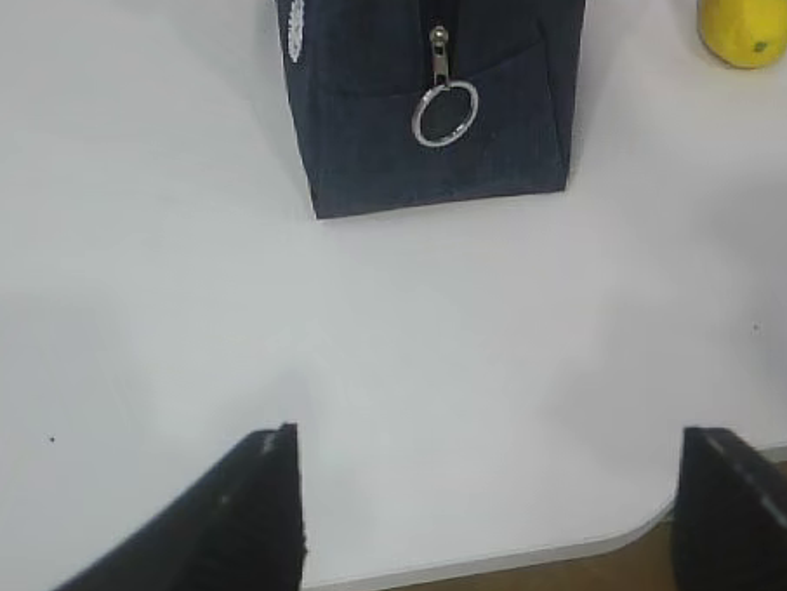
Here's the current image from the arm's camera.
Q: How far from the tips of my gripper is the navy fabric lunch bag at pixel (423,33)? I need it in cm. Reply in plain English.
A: Close to 27.0 centimeters.
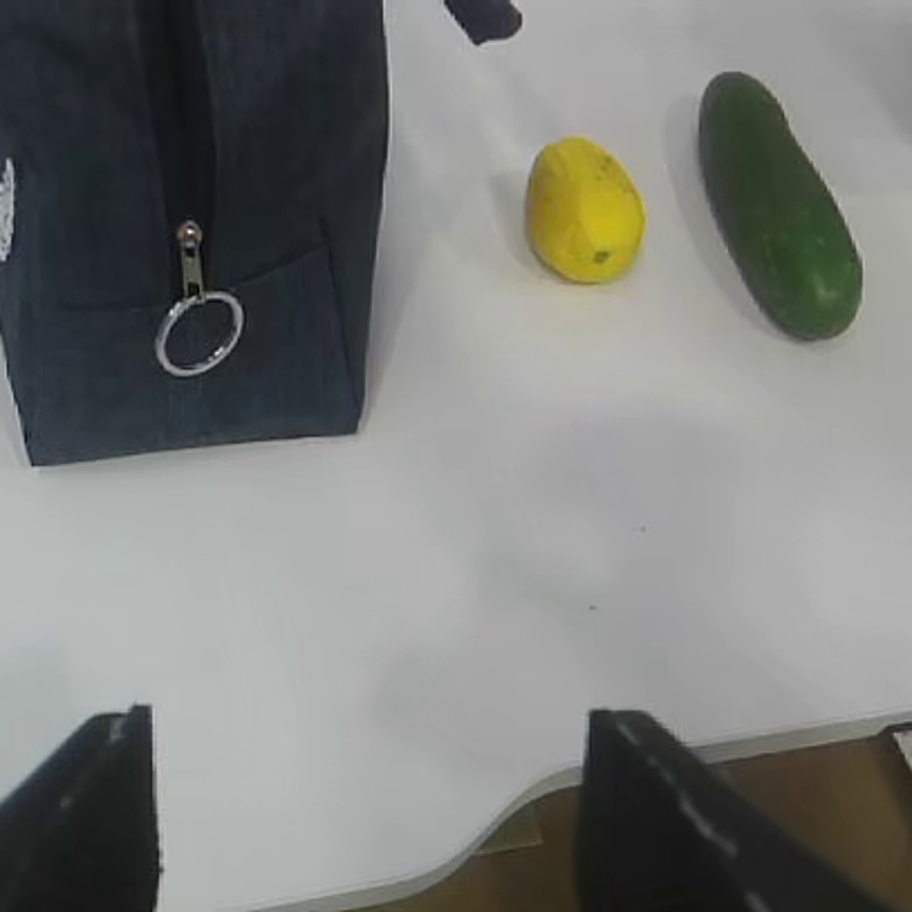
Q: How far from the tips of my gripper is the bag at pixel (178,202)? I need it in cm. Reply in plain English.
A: Close to 26.6 centimeters.
